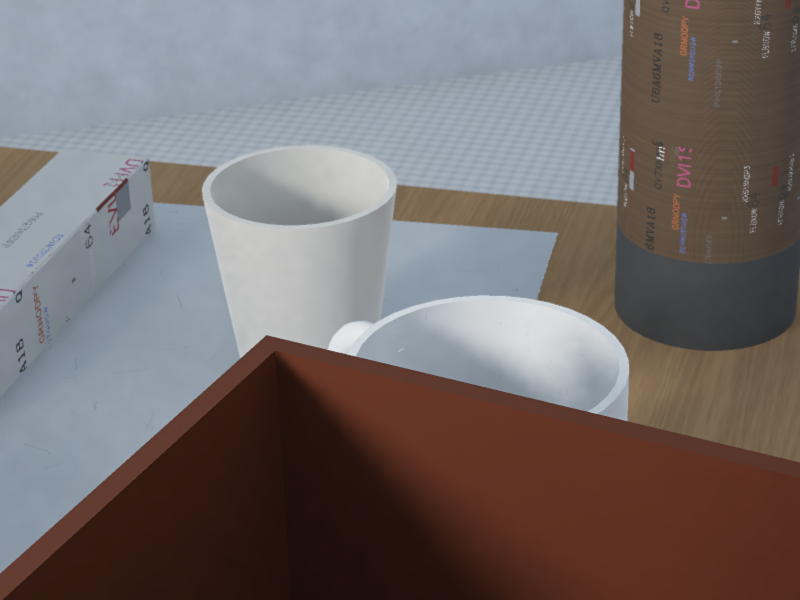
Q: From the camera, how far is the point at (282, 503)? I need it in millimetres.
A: 589
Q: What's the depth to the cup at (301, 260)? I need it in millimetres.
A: 723
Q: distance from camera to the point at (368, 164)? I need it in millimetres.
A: 767
